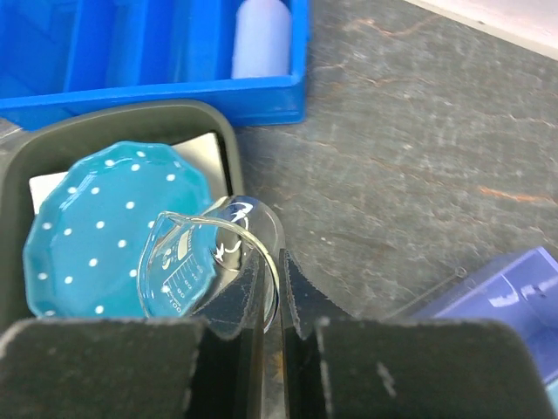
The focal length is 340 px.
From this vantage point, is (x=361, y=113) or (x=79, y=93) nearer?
(x=79, y=93)

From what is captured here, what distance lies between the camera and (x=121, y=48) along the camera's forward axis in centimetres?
43.3

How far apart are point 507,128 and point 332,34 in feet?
0.717

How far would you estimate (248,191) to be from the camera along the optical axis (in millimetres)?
372

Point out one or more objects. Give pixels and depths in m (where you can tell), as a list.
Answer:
- blue bin (155, 91): 0.318 m
- table (418, 131): 0.360 m
- clear beaker (185, 262)

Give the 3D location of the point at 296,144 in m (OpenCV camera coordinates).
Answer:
(0.020, -0.072, 0.376)

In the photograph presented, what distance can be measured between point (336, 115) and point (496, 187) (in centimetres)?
17.7

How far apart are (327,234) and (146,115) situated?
0.729 ft

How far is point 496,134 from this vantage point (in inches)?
13.68

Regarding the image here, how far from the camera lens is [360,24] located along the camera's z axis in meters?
0.399

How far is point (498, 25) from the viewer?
1.232ft

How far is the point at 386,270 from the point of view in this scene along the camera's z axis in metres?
0.333

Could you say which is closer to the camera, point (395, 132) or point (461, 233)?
point (461, 233)

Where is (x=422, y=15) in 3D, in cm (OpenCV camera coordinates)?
(16.8, -22.5, 39.0)

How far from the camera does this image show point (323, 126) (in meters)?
0.377

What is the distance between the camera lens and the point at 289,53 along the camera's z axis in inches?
13.74

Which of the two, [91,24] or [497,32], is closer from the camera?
[497,32]

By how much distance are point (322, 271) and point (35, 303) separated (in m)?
0.270
